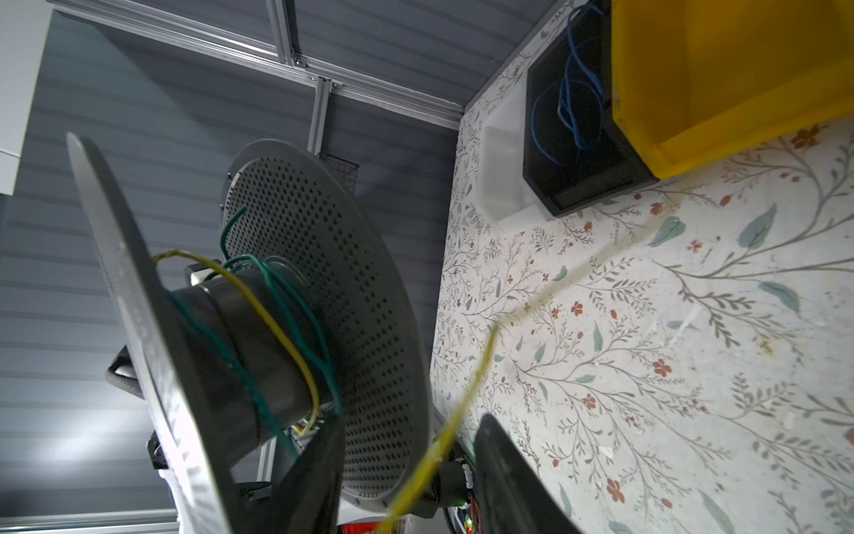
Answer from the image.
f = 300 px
where is the grey spool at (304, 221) relative to the camera? answer as x, y, z in mm, using x right, y down, z forward.
[-46, -16, 127]
